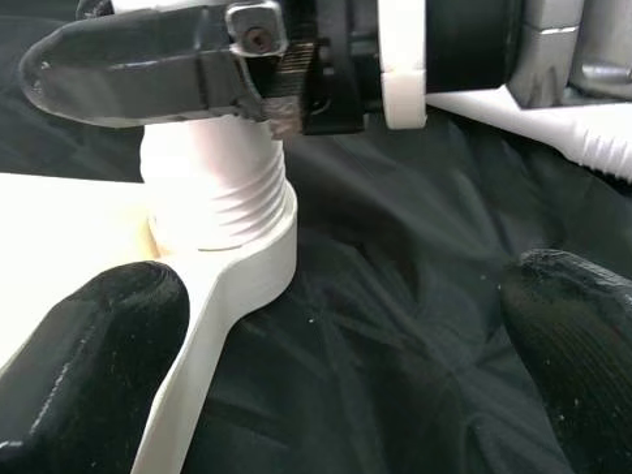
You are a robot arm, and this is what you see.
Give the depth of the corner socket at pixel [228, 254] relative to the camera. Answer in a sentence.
The depth of the corner socket at pixel [228, 254] is 202 mm.

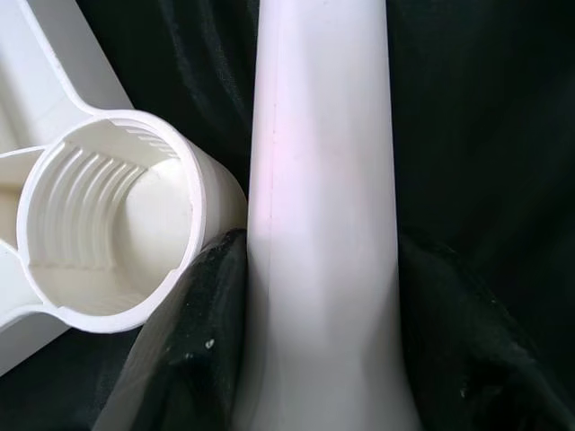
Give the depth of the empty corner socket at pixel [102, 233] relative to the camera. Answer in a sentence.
The depth of the empty corner socket at pixel [102, 233] is 120 mm.

